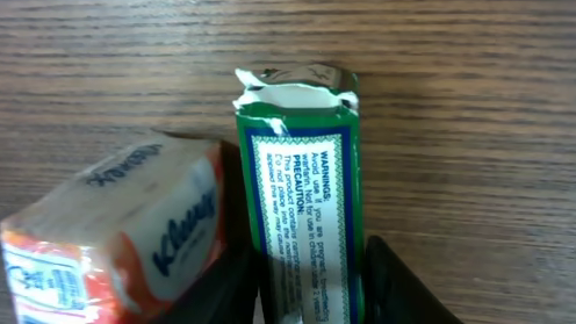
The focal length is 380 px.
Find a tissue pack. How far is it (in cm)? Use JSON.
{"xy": [116, 225], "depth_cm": 6.9}
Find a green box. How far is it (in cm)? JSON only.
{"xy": [295, 185], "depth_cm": 7.7}
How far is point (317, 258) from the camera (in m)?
0.081
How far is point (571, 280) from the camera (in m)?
0.107
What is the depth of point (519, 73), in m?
0.093
